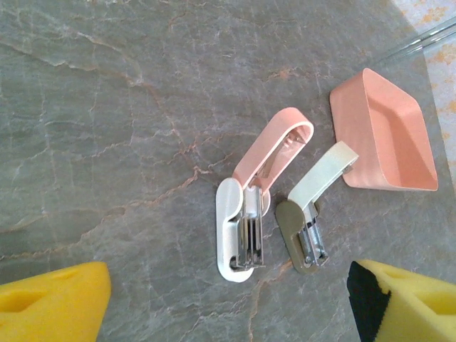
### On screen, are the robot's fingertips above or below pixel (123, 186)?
Below.

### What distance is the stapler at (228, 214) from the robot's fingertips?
8.5cm.

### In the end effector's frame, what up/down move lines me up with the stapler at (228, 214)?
3.0cm down.

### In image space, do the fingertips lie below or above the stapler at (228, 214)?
Below.

